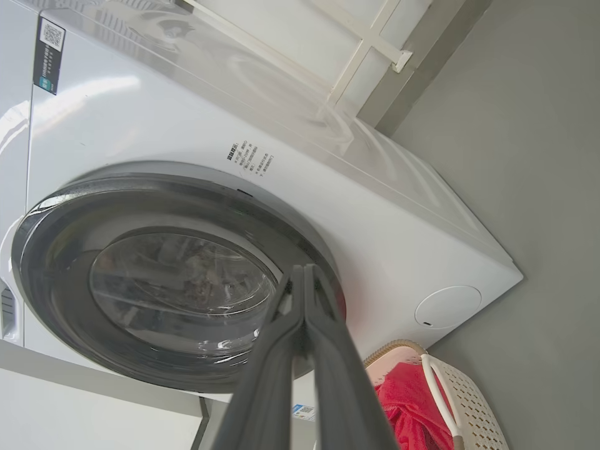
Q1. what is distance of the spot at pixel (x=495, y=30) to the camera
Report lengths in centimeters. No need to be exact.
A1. 78 centimeters.

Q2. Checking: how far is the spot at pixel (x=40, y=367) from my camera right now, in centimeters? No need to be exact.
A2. 127 centimeters.

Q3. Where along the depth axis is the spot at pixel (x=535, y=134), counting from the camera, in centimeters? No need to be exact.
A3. 54 centimeters.

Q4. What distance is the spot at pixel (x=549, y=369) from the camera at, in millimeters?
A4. 379 millimeters.

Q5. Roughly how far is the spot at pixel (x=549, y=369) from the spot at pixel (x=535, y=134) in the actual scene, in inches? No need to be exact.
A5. 16 inches.

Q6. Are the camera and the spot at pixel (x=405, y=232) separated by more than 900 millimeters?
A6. No.

